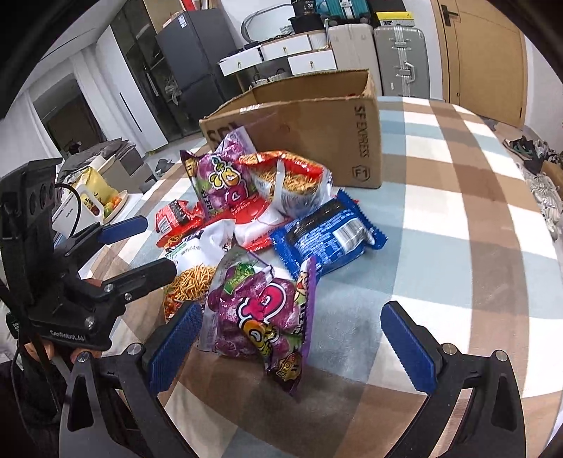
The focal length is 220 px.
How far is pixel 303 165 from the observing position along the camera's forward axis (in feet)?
0.544

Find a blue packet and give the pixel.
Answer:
[327, 236]

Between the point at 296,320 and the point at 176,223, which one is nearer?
the point at 296,320

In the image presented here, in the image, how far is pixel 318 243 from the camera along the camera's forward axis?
18.2cm

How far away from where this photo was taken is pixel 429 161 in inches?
10.03

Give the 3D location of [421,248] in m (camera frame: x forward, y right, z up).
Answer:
(0.180, 0.124, -0.005)

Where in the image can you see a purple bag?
(260, 310)

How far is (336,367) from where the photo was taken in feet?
0.458

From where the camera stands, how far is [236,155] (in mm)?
227

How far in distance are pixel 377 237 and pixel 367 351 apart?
0.094m

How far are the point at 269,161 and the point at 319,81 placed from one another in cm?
24.2

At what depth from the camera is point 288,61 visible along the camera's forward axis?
1.534 m

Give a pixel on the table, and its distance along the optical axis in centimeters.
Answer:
[457, 211], 19.0 centimeters

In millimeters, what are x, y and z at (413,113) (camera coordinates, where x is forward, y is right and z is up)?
(368, 276, 294)

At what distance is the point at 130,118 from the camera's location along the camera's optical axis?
8.203ft

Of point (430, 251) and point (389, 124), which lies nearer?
point (430, 251)

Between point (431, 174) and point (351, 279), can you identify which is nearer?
point (351, 279)

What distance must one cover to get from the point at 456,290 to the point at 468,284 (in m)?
0.015

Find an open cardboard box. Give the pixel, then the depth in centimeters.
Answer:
(310, 130), 21.0 centimeters

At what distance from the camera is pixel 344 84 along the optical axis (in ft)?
0.932

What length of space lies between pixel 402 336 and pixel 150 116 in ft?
12.914
